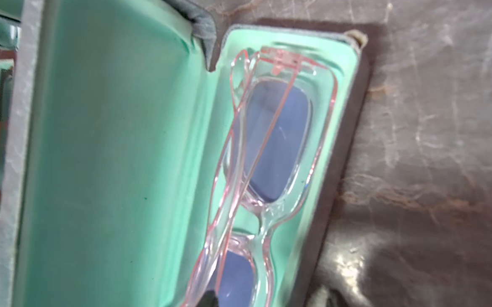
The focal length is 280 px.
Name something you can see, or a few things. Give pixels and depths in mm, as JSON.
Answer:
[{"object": "base wall", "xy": [346, 145], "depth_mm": 108}]

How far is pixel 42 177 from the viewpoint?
0.326 ft

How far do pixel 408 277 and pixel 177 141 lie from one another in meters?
0.112

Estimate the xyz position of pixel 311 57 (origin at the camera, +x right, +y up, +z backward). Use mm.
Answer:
(26, 35, -109)

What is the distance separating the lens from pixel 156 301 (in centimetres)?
15.5

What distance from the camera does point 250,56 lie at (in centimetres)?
12.8

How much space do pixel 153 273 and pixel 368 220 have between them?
0.358 feet

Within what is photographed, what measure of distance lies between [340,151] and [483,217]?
0.160ft

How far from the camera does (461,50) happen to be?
8.7cm

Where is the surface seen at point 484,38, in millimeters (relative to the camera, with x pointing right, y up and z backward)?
(76, 34, -83)

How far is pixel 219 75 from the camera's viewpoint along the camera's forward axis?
142 millimetres

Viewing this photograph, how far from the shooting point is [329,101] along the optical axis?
110mm

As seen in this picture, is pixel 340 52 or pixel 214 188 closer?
pixel 340 52

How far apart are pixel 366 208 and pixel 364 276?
0.94 inches

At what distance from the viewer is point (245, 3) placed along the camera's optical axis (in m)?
0.146

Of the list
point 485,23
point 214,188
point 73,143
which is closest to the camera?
point 485,23

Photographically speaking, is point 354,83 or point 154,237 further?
point 154,237

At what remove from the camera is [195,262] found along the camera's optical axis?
0.150 m
